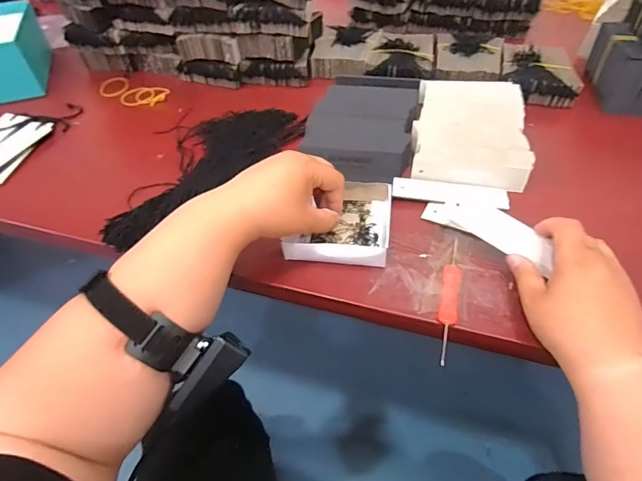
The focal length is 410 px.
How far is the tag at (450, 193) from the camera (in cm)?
46.4
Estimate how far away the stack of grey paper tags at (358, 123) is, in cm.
55.6
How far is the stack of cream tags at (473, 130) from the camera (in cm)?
52.2
